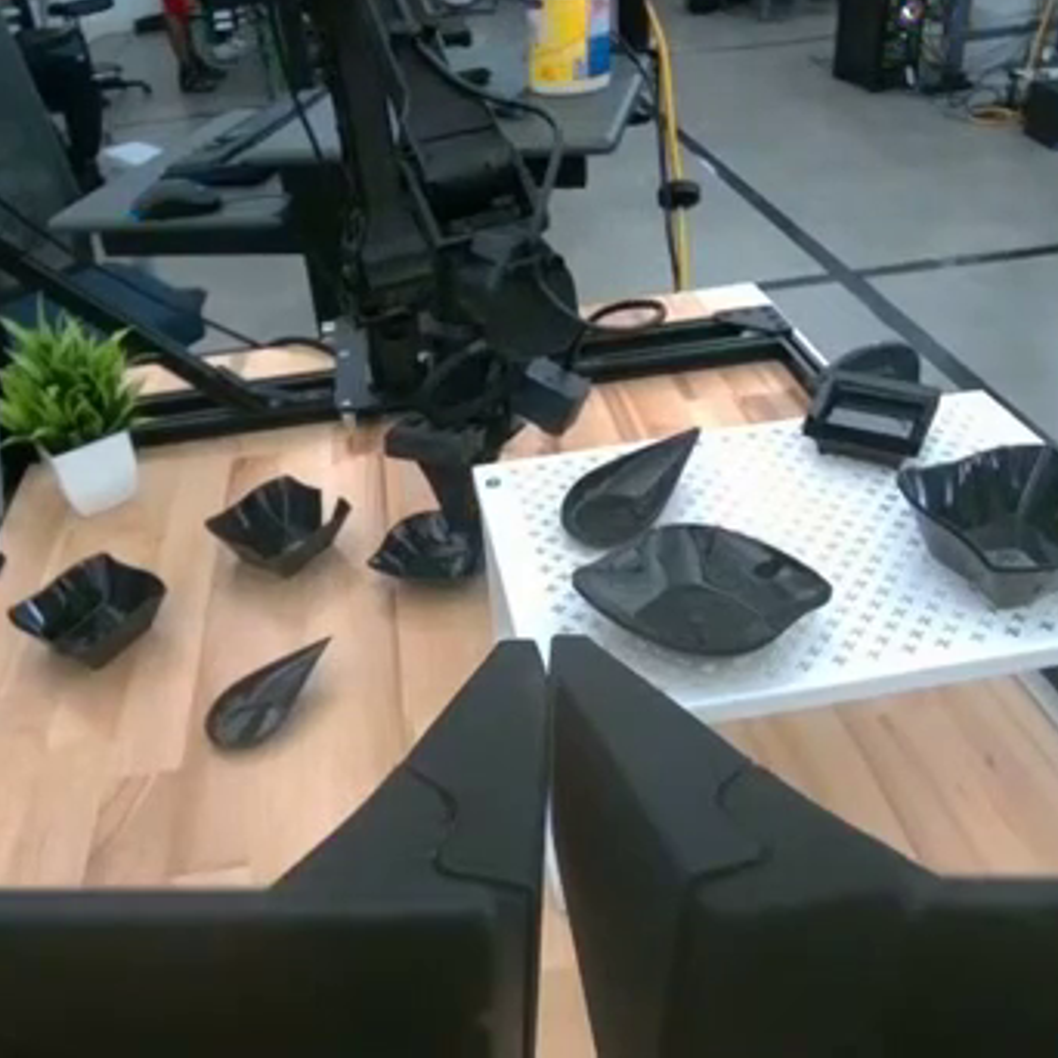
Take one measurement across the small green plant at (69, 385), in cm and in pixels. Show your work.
Actual span ≈ 10.1 cm
Edge pixels: (1, 385), (134, 385)
Apparent span = 134 − 1 = 133 px
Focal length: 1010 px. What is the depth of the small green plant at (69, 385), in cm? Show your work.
Depth = focal length × actual span ÷ apparent span = 1010 × 10.1 ÷ 133 = 76.7 cm
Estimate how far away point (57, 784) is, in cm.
60.2
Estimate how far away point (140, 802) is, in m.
0.58
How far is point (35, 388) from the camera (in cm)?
78.4
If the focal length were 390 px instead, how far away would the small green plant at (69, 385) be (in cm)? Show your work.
Depth = focal length × actual span ÷ apparent span = 390 × 10.1 ÷ 133 = 29.6 cm
